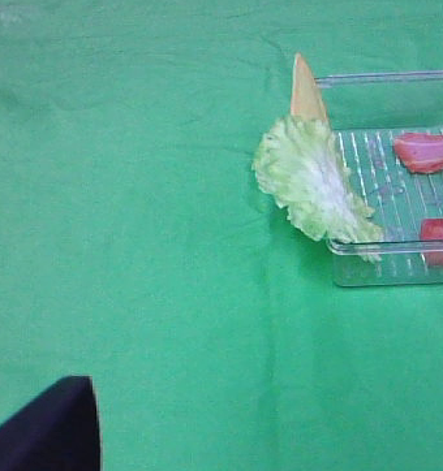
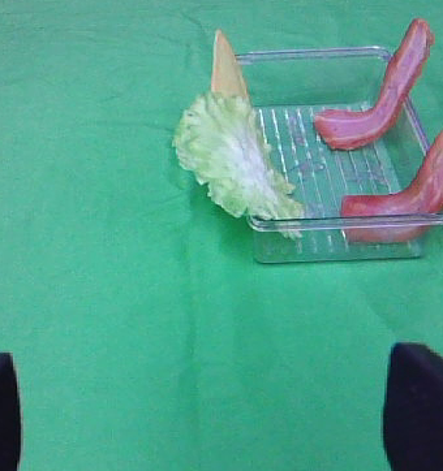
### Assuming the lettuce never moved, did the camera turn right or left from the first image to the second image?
right

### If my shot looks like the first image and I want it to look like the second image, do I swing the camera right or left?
right

